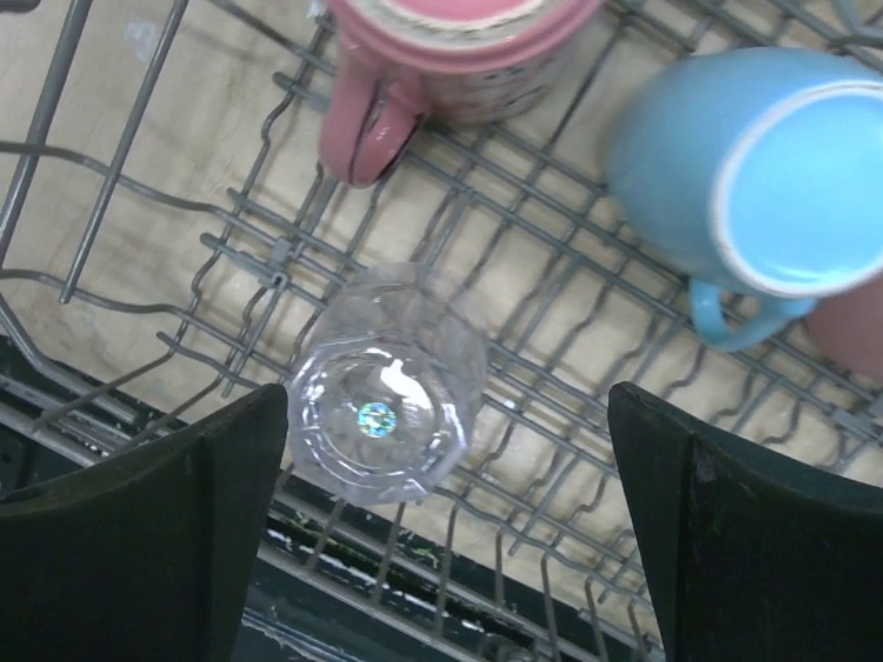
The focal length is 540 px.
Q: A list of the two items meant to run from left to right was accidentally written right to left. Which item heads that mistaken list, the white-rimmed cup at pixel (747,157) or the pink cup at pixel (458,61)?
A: the white-rimmed cup
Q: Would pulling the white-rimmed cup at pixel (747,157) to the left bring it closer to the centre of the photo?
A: yes
